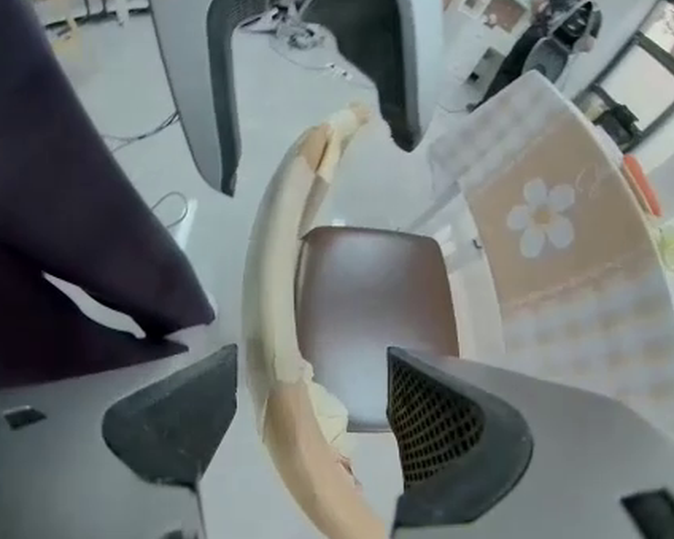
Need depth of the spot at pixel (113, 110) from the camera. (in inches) 30.7 in from the camera.
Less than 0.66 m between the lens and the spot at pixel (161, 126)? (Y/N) N
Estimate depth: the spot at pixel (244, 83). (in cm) Approximately 113.6 cm.
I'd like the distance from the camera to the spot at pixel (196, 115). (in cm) Roughly 7.2 cm from the viewpoint.
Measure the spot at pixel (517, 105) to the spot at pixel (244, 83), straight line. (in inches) 57.1 in or so.
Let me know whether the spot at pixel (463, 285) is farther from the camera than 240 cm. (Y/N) N
